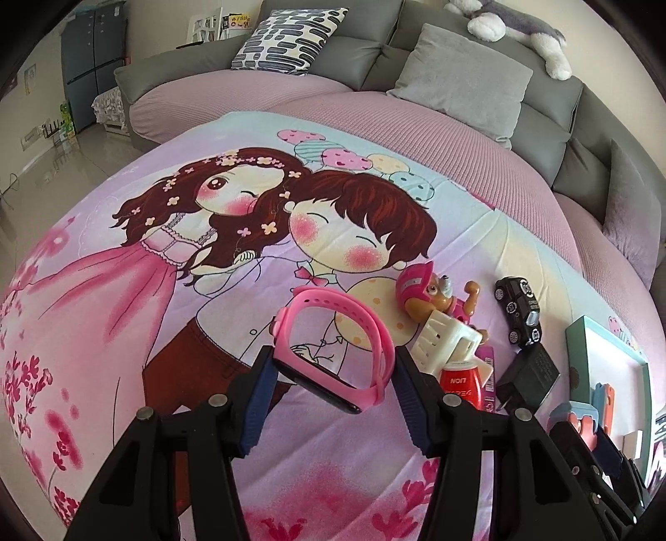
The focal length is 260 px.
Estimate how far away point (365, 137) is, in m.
0.379
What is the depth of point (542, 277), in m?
0.233
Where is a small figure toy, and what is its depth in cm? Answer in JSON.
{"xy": [421, 291], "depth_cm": 16.0}
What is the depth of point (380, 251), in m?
0.209
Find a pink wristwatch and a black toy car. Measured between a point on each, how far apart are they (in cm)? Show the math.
Pink wristwatch: pixel (308, 374), depth ≈ 10.3 cm
Black toy car: pixel (514, 294), depth ≈ 18.5 cm
Difference across the image ≈ 17.5 cm
Depth difference = 18.5 - 10.3 = 8.2 cm
Distance = sqrt(difference across the image^2 + depth difference^2) = sqrt(17.5^2 + 8.2^2) = 19.3 cm
